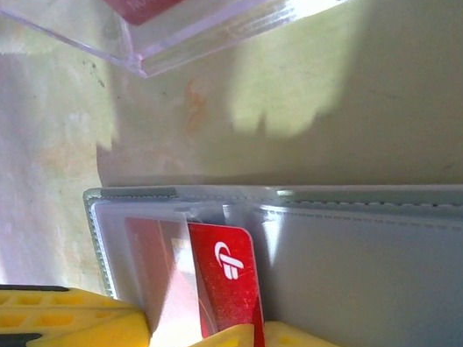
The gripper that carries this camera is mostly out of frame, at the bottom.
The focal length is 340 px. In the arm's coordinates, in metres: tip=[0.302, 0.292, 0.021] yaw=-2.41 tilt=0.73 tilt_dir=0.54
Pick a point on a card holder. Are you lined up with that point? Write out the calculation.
Card holder: at (391, 286)
Going straight down, the gripper lands at: (271, 330)
Offset right in the image ≈ 0.031 m
Offset up in the image ≈ 0.026 m
Image right, in the arm's axes = (cos(yaw), sin(yaw)) = (cos(-2.41), sin(-2.41)) = (-0.744, -0.668)
Image up, in the arm's axes = (-sin(yaw), cos(yaw)) = (0.668, -0.744)
Move = offset right × image right + offset up × image up = 0.031 × (-0.744, -0.668) + 0.026 × (0.668, -0.744) = (-0.006, -0.040) m
Goal = tip + move = (0.302, 0.292) + (-0.006, -0.040) = (0.296, 0.252) m
Distance to move = √((-0.006)² + (-0.040)²) = 0.040 m
Lined up (within 0.02 m)? 0.040 ≥ 0.02, so no
